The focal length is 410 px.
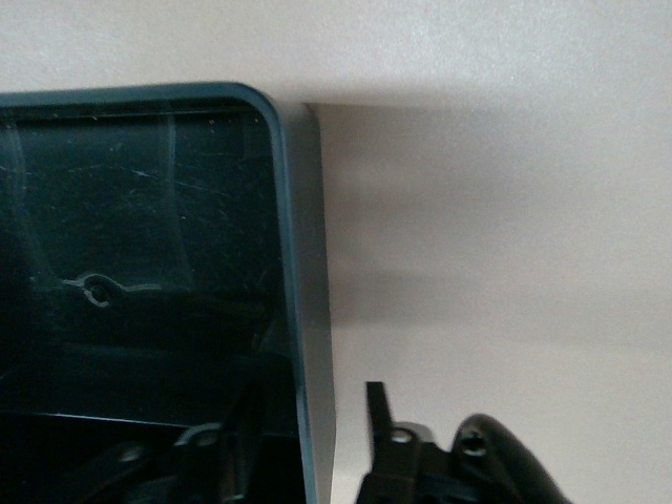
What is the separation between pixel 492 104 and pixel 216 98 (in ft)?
0.46

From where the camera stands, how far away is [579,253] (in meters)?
0.22

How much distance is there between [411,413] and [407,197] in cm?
15.0

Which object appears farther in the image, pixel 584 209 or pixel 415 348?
pixel 415 348

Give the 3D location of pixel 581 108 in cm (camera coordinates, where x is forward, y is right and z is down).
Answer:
(19.3, 11.6, -7.0)

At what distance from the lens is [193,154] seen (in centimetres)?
22.4

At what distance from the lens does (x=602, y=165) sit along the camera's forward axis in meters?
0.20

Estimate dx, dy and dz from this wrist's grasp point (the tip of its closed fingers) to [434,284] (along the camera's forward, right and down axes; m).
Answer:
(0.074, 0.067, -0.042)

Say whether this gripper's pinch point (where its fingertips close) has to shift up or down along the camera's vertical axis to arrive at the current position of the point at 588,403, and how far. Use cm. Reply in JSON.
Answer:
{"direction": "down", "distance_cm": 3.5}

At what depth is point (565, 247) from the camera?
219 mm

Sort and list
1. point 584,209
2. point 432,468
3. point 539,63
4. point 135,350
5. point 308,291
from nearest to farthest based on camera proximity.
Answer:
point 432,468, point 308,291, point 539,63, point 584,209, point 135,350

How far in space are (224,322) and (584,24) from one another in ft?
0.83

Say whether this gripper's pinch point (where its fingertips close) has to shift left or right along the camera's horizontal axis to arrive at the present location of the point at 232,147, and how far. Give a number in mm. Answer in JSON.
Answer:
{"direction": "left", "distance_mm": 47}

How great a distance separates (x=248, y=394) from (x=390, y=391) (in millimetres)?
139

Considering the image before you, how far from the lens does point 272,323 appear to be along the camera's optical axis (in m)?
0.26

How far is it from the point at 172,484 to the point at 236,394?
0.657 feet

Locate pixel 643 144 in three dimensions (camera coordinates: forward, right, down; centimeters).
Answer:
(19.5, 14.8, -5.3)

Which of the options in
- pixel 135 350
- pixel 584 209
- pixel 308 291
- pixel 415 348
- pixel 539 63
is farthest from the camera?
pixel 135 350

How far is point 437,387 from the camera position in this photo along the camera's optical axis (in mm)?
265

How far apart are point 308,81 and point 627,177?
0.17 m

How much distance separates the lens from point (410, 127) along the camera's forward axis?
0.679ft

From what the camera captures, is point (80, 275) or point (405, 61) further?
point (80, 275)

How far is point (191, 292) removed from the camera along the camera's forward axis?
261 mm

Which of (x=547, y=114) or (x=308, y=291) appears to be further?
(x=547, y=114)

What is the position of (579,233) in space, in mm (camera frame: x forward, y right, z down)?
(215, 128, -11)

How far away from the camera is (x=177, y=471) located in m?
0.10

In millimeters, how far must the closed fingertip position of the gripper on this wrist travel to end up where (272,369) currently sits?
116
